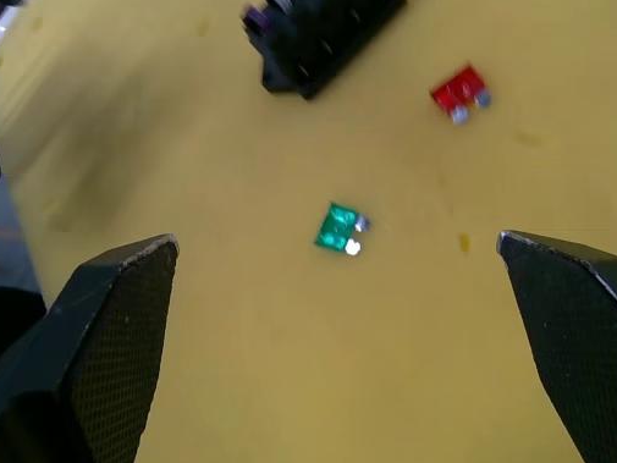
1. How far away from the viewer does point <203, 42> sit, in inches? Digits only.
11.8
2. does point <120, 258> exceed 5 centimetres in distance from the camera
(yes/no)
Yes
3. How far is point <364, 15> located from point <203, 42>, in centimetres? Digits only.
12.6
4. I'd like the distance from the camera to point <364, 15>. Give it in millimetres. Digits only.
219
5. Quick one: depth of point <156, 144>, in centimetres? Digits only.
28.7
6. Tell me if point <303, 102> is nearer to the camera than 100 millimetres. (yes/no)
No
